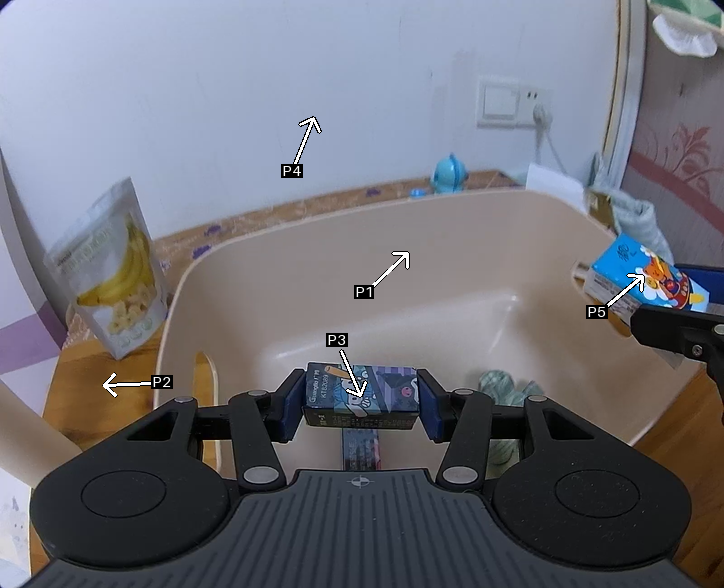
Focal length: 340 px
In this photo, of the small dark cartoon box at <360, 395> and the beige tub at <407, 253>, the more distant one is the beige tub.
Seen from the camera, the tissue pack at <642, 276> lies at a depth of 0.12 metres.
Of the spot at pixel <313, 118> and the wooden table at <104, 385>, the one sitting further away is the spot at pixel <313, 118>.
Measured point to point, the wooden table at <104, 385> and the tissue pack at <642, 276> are 0.44 metres apart.
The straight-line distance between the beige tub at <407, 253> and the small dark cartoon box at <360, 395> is 0.16 metres.
